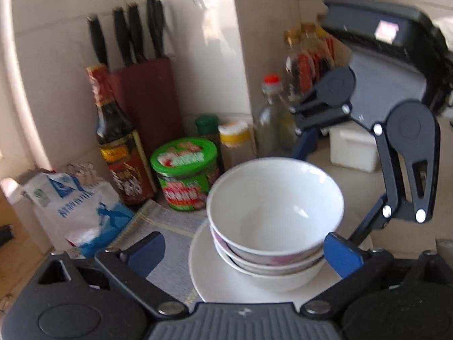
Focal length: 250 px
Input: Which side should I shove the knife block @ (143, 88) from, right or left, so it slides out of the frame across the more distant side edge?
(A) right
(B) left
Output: B
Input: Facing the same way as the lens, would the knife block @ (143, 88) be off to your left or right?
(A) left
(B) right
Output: A
